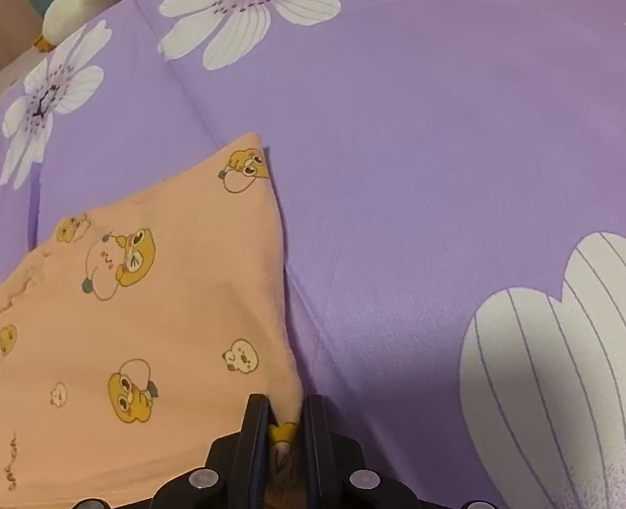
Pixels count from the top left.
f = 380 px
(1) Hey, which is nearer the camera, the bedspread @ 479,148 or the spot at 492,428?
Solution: The spot at 492,428 is in front.
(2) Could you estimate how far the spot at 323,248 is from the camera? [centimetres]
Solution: Maybe 13.6 cm.
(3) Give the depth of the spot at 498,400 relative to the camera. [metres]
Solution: Estimated at 0.089 m.
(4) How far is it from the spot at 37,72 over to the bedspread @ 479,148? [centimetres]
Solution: They're about 56.7 cm apart.
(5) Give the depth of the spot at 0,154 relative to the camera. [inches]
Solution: I'd estimate 15.5 in.
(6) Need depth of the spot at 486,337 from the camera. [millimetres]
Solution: About 101 mm from the camera.
